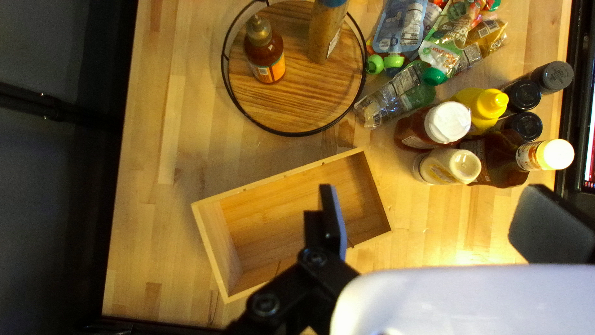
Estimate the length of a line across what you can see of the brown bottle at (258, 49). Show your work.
Physical size ≈ 5.3 cm
Endpoints: (244, 51), (283, 47)
Size in pixels = √((283 - 244)² + (51 - 47)²) = 39 px
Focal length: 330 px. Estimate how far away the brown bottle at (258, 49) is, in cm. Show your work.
Distance from the camera = focal length · physical size / size in pixels = 330 · 5.3 / 39 = 44.8 cm
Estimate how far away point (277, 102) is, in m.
0.55
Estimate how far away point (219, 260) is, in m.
0.46
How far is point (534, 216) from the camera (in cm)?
13.7
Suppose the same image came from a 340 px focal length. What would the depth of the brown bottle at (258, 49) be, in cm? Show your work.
Distance from the camera = focal length · physical size / size in pixels = 340 · 5.3 / 39 = 46.2 cm
